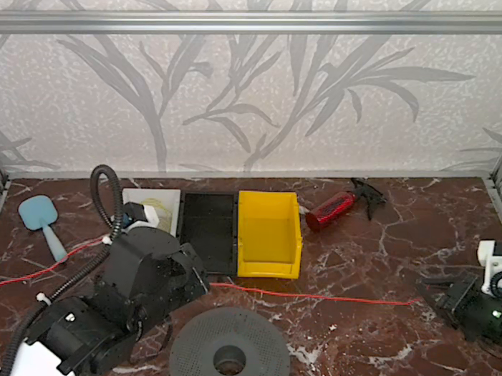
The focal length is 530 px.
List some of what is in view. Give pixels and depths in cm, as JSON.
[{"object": "red black spray bottle", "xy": [326, 209], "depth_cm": 112.7}]
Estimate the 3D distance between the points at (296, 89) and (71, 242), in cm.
57.6
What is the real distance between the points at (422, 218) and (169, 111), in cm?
60.6
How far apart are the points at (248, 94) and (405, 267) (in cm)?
48.5
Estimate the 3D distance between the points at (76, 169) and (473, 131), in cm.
92.8
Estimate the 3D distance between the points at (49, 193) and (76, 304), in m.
0.740
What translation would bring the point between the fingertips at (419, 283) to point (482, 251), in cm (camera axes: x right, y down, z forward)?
7.5, -5.3, -4.7
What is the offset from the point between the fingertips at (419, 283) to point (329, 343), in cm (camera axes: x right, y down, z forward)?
-11.2, 12.6, 14.6
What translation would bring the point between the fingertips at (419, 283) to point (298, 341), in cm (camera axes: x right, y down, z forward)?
-16.7, 12.3, 14.8
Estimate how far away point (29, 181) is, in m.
1.241
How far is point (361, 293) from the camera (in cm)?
104.6
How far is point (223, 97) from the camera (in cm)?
112.5
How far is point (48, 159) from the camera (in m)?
1.245
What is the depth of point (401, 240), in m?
1.123
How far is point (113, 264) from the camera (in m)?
0.538
